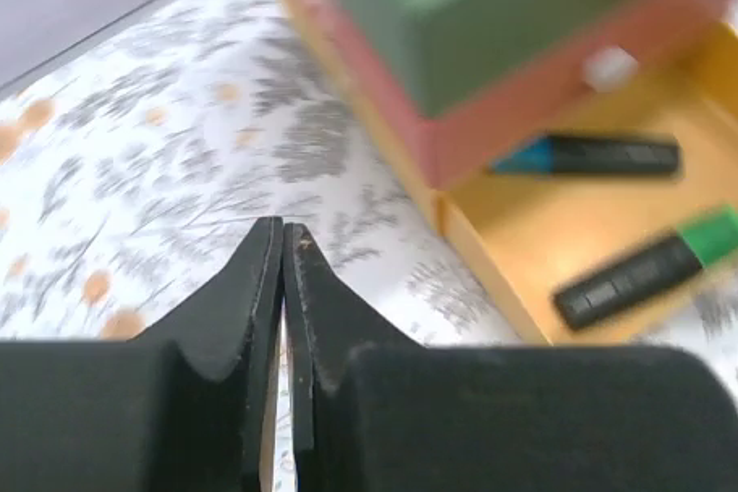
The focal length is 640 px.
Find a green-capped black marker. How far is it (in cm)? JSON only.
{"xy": [669, 261], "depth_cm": 33.5}
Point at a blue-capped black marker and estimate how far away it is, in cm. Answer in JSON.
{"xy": [557, 152], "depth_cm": 37.3}
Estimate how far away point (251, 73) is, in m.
0.481
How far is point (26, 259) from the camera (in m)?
0.454
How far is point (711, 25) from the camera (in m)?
0.314
